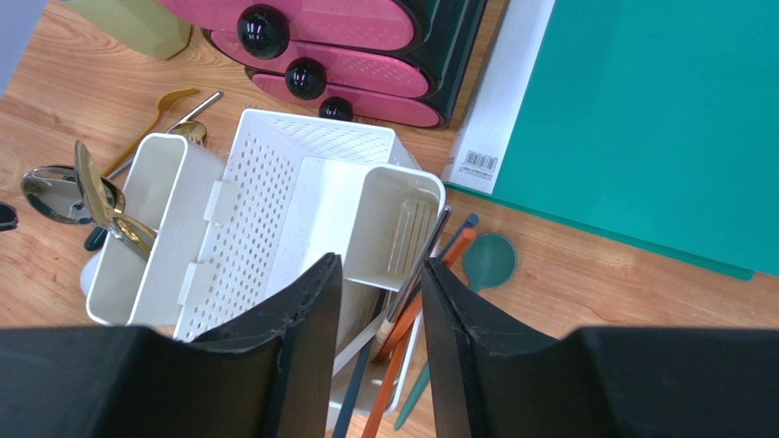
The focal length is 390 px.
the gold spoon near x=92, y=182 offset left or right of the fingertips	left: 14 cm
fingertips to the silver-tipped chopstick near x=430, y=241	6 cm
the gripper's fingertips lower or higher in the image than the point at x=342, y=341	higher
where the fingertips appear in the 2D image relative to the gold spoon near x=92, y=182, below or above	below
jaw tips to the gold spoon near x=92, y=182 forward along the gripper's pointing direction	5 cm
